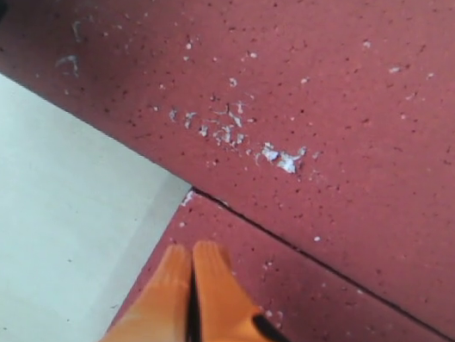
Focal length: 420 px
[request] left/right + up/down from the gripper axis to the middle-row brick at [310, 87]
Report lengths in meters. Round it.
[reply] right by 0.04 meters; up by 0.04 meters
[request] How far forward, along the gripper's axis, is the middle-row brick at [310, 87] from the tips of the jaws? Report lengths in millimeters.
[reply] 60 millimeters
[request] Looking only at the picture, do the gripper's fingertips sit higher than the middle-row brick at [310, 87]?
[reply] no
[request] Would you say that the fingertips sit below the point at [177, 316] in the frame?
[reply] no
